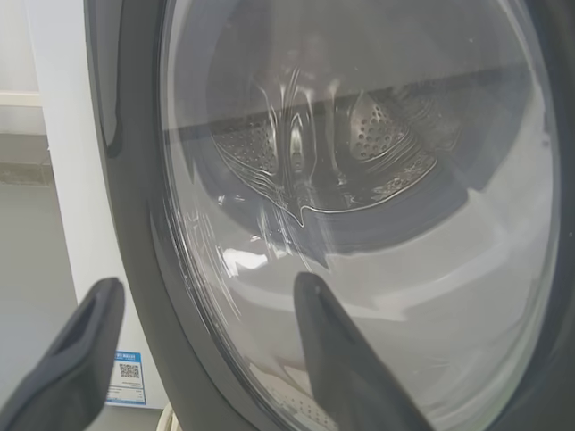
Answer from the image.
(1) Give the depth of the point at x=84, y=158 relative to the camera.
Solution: Its depth is about 401 millimetres.
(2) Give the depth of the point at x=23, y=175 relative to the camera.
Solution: Its depth is about 1058 millimetres.
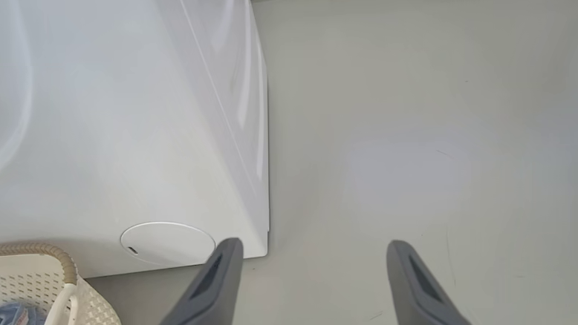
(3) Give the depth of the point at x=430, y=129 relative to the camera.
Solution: Its depth is about 561 millimetres.
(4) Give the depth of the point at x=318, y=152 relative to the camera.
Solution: Its depth is about 567 millimetres.
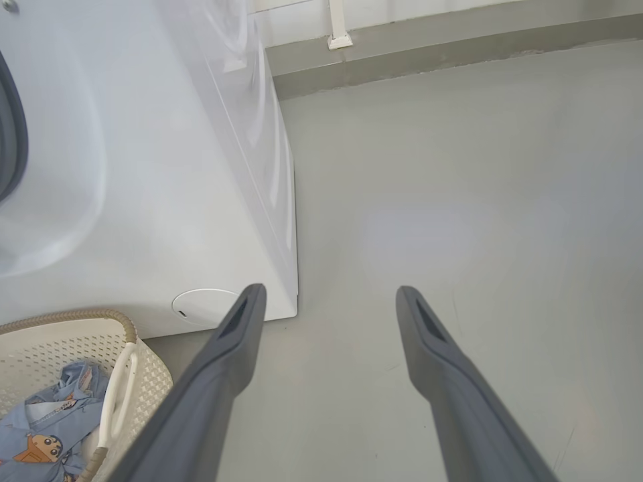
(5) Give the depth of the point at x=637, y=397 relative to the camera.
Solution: Its depth is about 353 millimetres.
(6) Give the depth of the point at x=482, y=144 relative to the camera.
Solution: Its depth is about 671 millimetres.
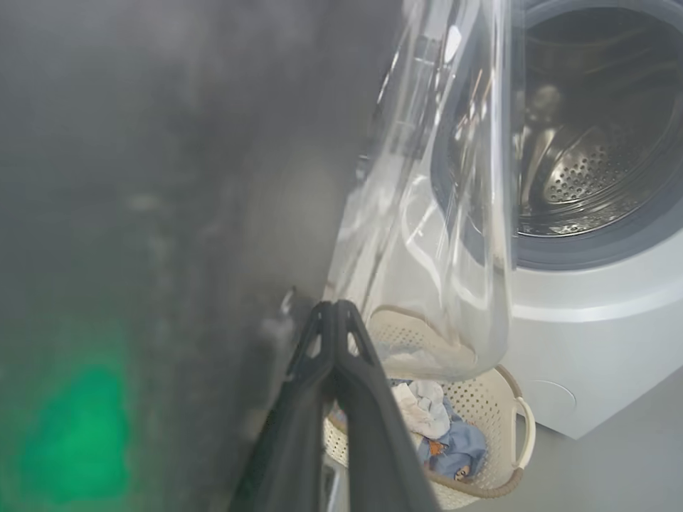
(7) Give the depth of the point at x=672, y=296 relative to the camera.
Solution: Its depth is about 407 millimetres.
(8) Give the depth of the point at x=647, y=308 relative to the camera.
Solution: Its depth is about 424 millimetres.
